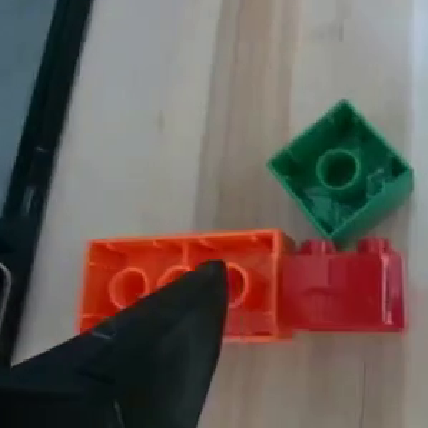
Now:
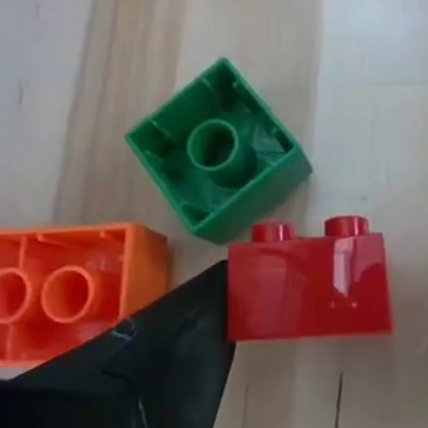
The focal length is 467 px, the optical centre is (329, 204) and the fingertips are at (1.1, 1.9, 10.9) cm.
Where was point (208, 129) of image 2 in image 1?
[333, 156]
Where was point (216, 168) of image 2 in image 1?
[342, 188]
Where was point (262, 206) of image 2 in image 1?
[378, 219]
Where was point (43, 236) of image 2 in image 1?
[205, 240]
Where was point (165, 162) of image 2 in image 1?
[298, 183]
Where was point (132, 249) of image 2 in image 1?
[279, 251]
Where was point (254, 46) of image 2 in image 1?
[355, 83]
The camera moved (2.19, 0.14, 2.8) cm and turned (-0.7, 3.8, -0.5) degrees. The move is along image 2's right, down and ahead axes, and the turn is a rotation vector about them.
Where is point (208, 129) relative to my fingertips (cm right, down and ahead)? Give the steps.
Same point in image 1: (333, 156)
Lens distortion: small
Without the rotation = (333, 156) rotated by (0.7, -3.8, 0.5) degrees = (302, 150)
Parallax in x = 302 - 208 = 94 px
Pixels from centre = 302 - 329 = -27 px
Depth = (focal length × move right - pixels from centre × move ahead) / parallax = (467 × 2.19 - (-27) × 2.8) / 94 = (1022.73 - (-75.6)) / 94 = 1098.33 / 94 = 11.7 cm
Right of the camera = (x - centre x) × depth / focal length = (208 - 329) × 11.7 / 467 = -3.0 cm
Down from the camera = (y - centre y) × depth / focal length = (129 - 204) × 11.7 / 467 = -1.9 cm
From the fingertips = (right, down, depth) - fingertips = (-3.0, -1.9, 11.7) - (1.1, 1.9, 10.9) = (-4.1, -3.8, 0.8) cm
Between the fingers? no
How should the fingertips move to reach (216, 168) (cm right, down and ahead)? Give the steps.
Same point in image 1: (342, 188)
Lens distortion: small
Without the rotation = (342, 188) rotated by (0.7, -3.8, 0.5) degrees = (311, 182)
Parallax in x = 311 - 216 = 95 px
Pixels from centre = 311 - 329 = -18 px
Depth = (focal length × move right - pixels from centre × move ahead) / parallax = (467 × 2.19 - (-18) × 2.8) / 95 = (1022.73 - (-50.4)) / 95 = 1073.13 / 95 = 11.3 cm
Right of the camera = (x - centre x) × depth / focal length = (216 - 329) × 11.3 / 467 = -2.7 cm
Down from the camera = (y - centre y) × depth / focal length = (168 - 204) × 11.3 / 467 = -0.9 cm
From the fingertips = (right, down, depth) - fingertips = (-2.7, -0.9, 11.3) - (1.1, 1.9, 10.9) = (-3.8, -2.8, 0.4) cm
Between the fingers? no
